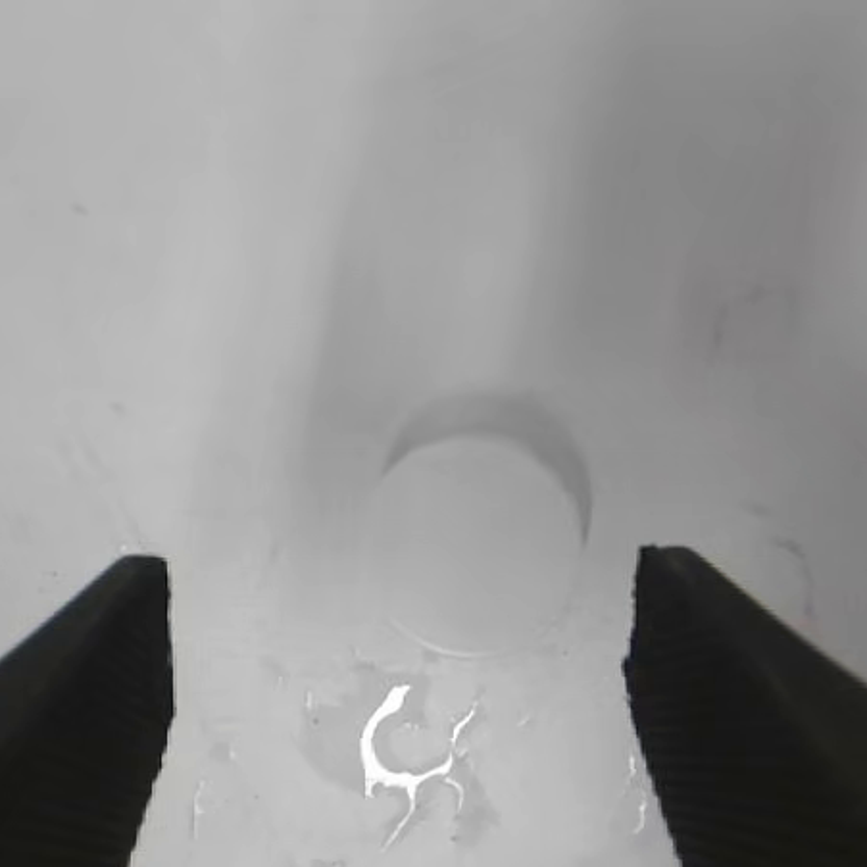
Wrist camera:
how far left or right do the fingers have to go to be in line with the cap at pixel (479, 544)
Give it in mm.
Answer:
15 mm to the right
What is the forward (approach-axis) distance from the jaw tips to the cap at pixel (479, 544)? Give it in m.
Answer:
around 0.046 m
